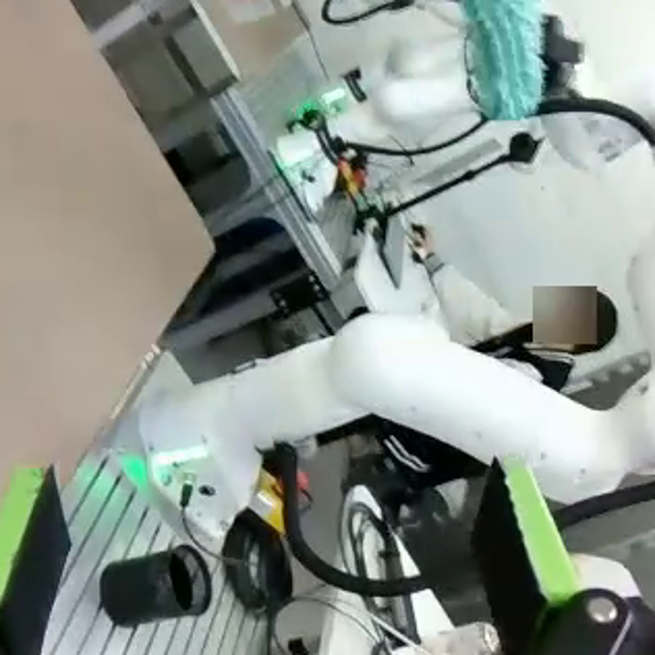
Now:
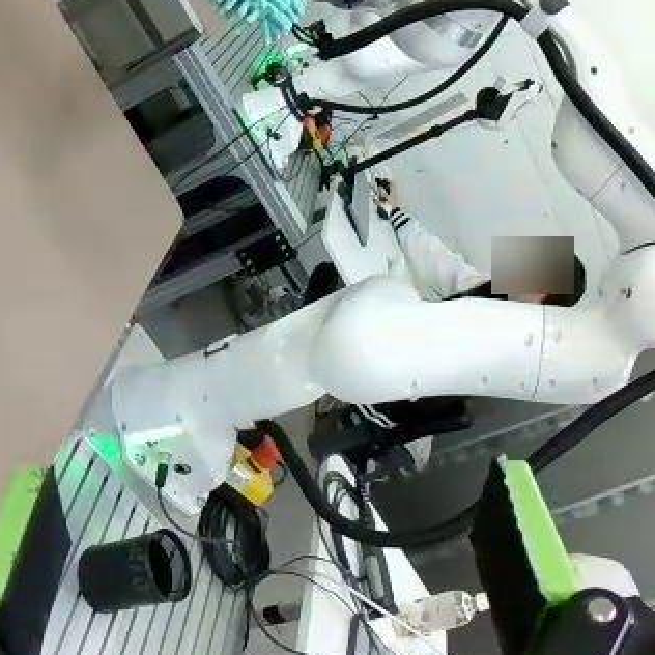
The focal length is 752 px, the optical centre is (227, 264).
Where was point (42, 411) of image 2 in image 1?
[69, 417]
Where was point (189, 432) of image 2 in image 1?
[214, 454]
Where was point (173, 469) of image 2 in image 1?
[197, 490]
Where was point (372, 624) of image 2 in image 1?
[393, 653]
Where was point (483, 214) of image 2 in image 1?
[520, 262]
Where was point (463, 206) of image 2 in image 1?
[499, 253]
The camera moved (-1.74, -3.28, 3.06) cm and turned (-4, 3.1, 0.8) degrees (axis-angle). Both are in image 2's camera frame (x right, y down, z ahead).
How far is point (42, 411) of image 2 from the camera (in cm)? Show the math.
Match in image 1: (69, 417)
Lens distortion: small
With the camera's turn undone = (69, 417) rotated by (4, -3.1, -0.8) degrees = (30, 367)
Shift in y = 367 − 411 = -44 px
Pixels from centre = 367 − 264 = 103 px
Depth = (focal length × move down − pixels from centre × move ahead) / shift = (752 × (-3.28) − 103 × 3.06) / (-44) = (-2466.56 − 315.18) / (-44) = -2781.74 / (-44) = 63.2 cm
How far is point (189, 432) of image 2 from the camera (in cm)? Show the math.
Match in image 1: (214, 454)
Lens distortion: small
With the camera's turn undone = (214, 454) rotated by (4, -3.1, -0.8) degrees = (176, 400)
Shift in y = 400 − 432 = -32 px
Pixels from centre = 400 − 264 = 136 px
Depth = (focal length × move down − pixels from centre × move ahead) / shift = (752 × (-3.28) − 136 × 3.06) / (-32) = (-2466.56 − 416.16) / (-32) = -2882.72 / (-32) = 90.1 cm
